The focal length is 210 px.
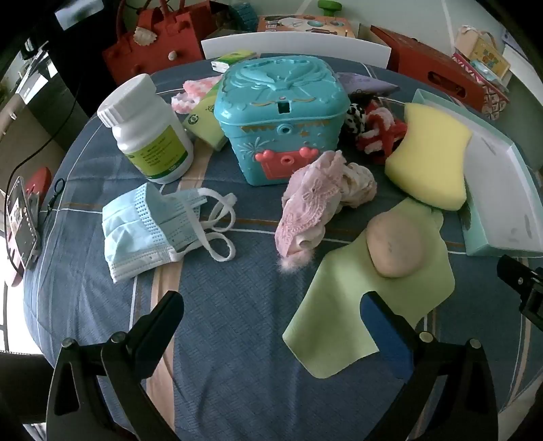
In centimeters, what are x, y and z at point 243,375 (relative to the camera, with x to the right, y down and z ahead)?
(-1.9, 9.7, 11.8)

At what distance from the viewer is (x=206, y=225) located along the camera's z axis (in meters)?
0.153

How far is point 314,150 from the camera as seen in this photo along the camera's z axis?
0.416 ft

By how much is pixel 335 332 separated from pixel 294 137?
126 mm

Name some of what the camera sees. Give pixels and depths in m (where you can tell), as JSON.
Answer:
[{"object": "pink lace cloth", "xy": [311, 207]}, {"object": "green tissue pack", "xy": [204, 124], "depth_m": 0.169}, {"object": "beige powder puff", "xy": [395, 246], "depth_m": 0.123}, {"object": "white pill bottle", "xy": [149, 129], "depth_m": 0.126}, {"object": "light green cloth", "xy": [343, 326], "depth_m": 0.123}, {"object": "blue face mask", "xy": [149, 231], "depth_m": 0.126}]

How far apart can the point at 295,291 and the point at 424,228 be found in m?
0.123

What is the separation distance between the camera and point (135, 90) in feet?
0.318

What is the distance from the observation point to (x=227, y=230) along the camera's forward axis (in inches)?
6.21

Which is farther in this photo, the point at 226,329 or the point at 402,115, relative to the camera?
the point at 402,115

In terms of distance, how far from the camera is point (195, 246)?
0.481 ft

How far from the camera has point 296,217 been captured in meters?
0.111

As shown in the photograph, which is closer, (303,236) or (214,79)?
(303,236)

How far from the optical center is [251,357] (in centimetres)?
12.3

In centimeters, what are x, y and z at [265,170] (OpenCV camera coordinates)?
(-0.4, -4.6, 14.9)

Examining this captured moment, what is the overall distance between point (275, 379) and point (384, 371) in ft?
0.262

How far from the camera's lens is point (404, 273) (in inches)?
4.81

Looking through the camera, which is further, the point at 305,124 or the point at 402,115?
the point at 402,115

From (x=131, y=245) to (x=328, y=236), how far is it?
5.80 inches
